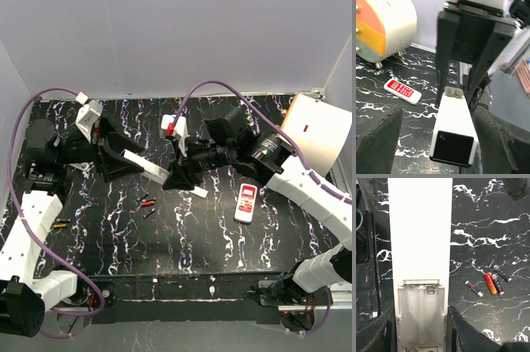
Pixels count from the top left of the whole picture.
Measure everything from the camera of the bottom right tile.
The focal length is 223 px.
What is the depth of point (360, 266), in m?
0.49
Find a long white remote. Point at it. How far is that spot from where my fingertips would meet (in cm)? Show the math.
Where the fingertips would meet: at (422, 309), depth ≈ 14.9 cm
Long white remote: at (420, 220), depth ≈ 10.3 cm
Ahead = object depth - fingertip depth = 10.3 - 14.9 = -4.6 cm
Right of the fingertips ≈ 0.2 cm
Down from the fingertips ≈ -4.7 cm
Total distance = √(ahead² + right² + down²) = √((-4.6)² + 0.2² + (-4.7)²) = 6.6 cm
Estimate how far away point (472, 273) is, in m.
0.45
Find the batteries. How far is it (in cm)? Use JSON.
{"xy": [489, 283], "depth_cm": 43.4}
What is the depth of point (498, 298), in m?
0.43
